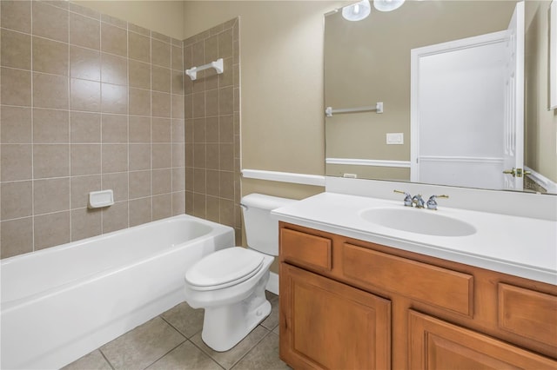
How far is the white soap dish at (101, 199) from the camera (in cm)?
211.5
